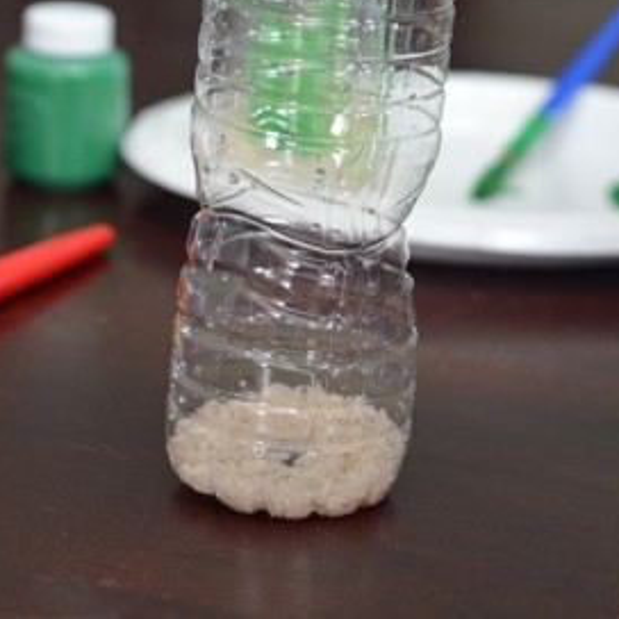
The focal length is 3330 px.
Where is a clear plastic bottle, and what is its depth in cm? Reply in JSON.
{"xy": [312, 153], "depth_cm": 103.0}
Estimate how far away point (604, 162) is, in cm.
125.5
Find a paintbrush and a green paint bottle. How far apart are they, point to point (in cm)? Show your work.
Paintbrush: pixel (558, 98), depth: about 127.5 cm
Green paint bottle: pixel (64, 96), depth: about 118.7 cm
Offset across the image: about 18.4 cm
Depth offset = 127.5 - 118.7 = 8.8 cm
Distance = sqrt(offset across the image^2 + depth offset^2) = sqrt(18.4^2 + 8.8^2) = 20.4 cm
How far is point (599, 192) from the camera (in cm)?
123.5
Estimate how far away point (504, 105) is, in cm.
129.7
